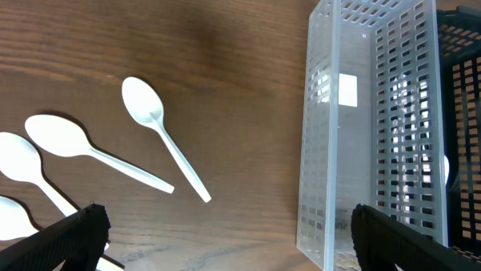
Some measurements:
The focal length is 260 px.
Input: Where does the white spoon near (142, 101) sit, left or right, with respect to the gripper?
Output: left
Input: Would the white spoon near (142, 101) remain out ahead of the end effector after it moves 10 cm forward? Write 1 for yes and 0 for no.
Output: 1
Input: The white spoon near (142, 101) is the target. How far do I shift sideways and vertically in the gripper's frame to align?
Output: 10.0 cm left; 3.5 cm down
